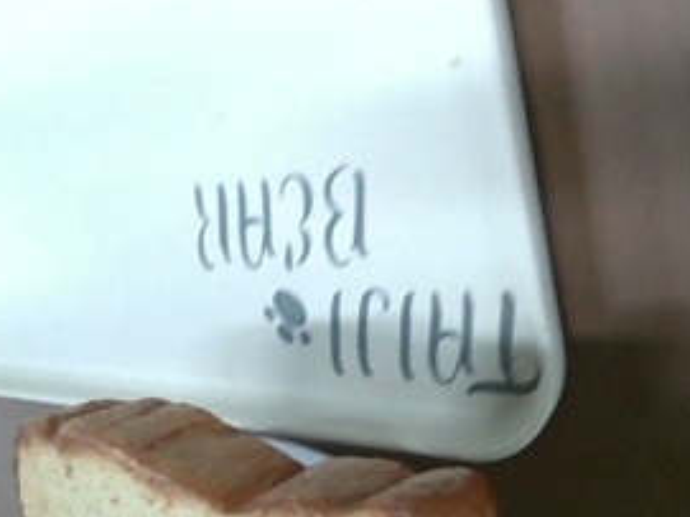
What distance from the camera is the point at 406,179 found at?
10.89 inches

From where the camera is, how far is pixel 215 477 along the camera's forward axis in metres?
0.178

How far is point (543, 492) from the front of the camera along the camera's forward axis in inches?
11.04

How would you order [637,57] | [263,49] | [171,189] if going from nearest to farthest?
[637,57]
[263,49]
[171,189]

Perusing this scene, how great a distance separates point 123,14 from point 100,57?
2.2cm

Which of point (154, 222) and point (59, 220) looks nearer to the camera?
point (154, 222)

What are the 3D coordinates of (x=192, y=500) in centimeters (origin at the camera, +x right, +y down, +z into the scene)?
(-2.6, 4.2, 17.4)

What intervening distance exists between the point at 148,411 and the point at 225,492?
4.2 centimetres

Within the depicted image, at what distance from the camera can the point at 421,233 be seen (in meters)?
0.279

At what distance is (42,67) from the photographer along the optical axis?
1.237 feet

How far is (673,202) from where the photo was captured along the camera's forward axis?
228mm

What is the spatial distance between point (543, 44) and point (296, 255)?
0.368ft

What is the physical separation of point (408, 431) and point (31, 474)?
122 millimetres

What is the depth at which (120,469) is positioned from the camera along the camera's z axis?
189 millimetres

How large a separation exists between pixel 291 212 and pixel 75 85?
0.107 metres

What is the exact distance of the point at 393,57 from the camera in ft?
0.878

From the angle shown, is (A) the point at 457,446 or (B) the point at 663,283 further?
(A) the point at 457,446

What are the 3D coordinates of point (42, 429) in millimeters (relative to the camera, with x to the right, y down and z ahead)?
(-63, 36, 214)

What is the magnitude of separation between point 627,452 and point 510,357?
0.041 m

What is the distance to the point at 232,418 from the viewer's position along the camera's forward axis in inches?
14.40

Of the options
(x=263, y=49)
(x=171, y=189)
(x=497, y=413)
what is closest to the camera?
(x=497, y=413)

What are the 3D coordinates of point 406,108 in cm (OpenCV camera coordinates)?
(1.7, -4.0, 26.9)

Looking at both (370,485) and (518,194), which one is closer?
(370,485)
